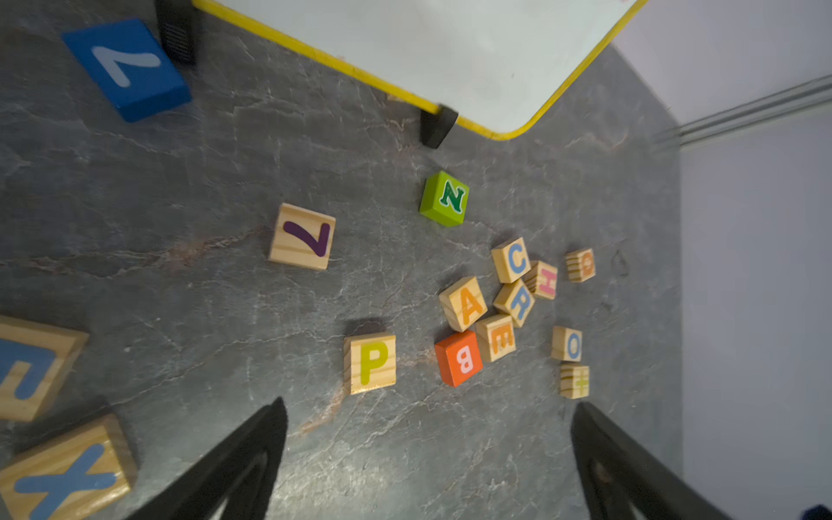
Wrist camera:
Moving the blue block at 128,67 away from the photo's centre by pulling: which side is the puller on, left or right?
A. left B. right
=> A
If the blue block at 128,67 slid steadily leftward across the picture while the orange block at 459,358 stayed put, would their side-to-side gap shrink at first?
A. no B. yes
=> A
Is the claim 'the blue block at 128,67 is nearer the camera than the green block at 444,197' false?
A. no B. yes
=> A
